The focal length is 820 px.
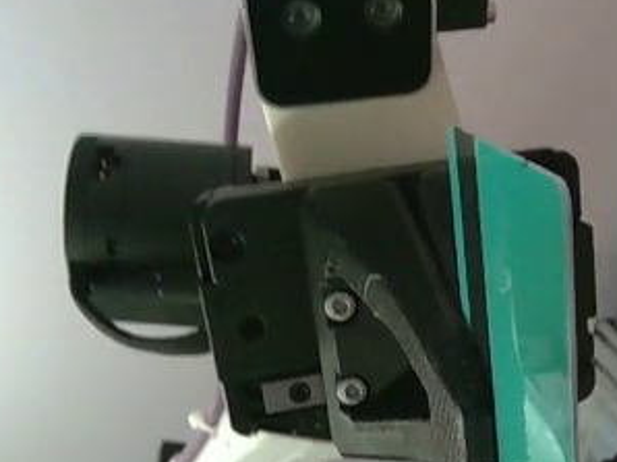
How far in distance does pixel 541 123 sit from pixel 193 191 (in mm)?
573

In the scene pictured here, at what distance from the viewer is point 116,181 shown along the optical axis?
28.6 centimetres

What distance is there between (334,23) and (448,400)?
3.61 inches

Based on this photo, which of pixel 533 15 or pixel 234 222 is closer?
pixel 234 222

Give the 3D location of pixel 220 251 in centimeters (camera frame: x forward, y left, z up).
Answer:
(19.7, 2.0, -0.5)

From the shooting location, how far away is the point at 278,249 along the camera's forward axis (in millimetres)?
198

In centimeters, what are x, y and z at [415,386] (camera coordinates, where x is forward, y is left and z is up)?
(17.6, -2.3, -3.4)

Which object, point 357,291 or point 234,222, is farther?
point 234,222

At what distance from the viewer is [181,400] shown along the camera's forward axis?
80.3 centimetres

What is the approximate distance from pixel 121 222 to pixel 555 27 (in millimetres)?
588

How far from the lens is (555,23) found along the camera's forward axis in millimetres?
755

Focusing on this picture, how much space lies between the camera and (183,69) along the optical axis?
71.0cm

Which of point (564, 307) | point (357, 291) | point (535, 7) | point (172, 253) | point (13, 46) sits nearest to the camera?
point (564, 307)

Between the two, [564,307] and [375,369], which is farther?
[375,369]

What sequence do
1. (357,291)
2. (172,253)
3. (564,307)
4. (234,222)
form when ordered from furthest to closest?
(172,253) → (234,222) → (357,291) → (564,307)

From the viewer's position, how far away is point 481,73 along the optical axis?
760mm

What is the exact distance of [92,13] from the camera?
27.12 inches

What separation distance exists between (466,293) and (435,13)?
7.8 centimetres

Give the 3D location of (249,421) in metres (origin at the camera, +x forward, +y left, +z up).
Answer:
(0.217, 0.015, -0.050)

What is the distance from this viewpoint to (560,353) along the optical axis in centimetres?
10.0

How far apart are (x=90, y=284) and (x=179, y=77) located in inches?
17.66

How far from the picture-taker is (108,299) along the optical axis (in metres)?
0.29

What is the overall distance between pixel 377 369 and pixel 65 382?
653 millimetres
